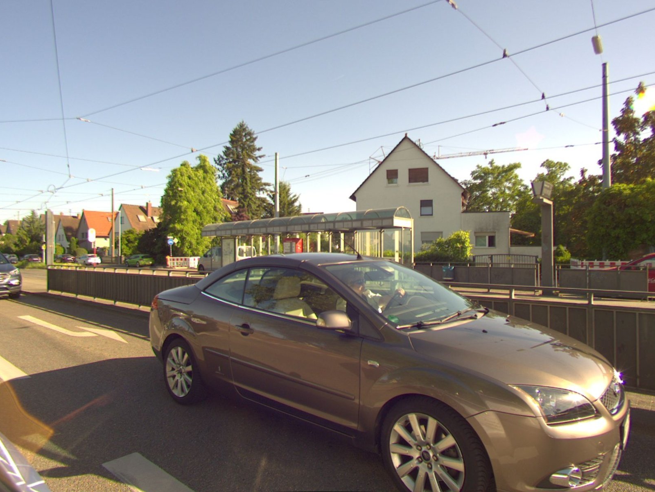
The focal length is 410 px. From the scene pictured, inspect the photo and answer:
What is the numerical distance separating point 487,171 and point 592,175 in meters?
30.4

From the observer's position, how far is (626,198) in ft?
61.3

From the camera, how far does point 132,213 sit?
7205 centimetres

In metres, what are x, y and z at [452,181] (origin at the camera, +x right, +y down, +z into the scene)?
(10.82, -5.39, 35.15)

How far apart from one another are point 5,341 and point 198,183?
41.8 metres

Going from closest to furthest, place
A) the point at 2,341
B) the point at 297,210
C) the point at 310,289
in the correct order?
the point at 310,289, the point at 2,341, the point at 297,210

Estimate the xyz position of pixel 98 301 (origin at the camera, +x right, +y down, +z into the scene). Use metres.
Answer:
(-6.54, 1.55, 11.66)

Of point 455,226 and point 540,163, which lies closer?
point 455,226

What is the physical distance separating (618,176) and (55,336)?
27349 millimetres

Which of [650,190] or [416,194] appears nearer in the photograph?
[650,190]

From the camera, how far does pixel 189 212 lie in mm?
43850

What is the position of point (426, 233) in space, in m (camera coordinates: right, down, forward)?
(8.68, -1.03, 35.81)

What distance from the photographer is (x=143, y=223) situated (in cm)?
7197

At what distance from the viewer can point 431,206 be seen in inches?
1408

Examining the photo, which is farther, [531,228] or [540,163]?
[540,163]

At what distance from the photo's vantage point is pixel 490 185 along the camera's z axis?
58.6 m

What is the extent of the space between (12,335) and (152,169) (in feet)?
105

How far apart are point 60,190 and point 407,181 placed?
2599cm

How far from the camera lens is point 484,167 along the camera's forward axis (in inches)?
2284

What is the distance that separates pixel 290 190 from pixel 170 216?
961 inches

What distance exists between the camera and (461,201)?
35.0 m

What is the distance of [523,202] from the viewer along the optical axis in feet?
176

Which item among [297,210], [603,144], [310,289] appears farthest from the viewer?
[297,210]
